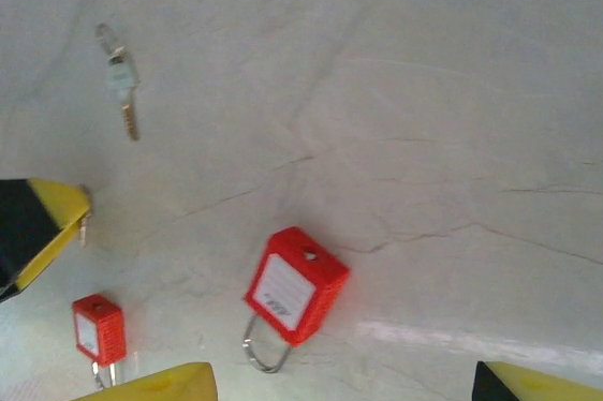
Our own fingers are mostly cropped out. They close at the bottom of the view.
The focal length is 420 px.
(1) The red box-shaped padlock seen at (298, 280): nearer than 50 millimetres to the end effector's fingertips?
Solution: No.
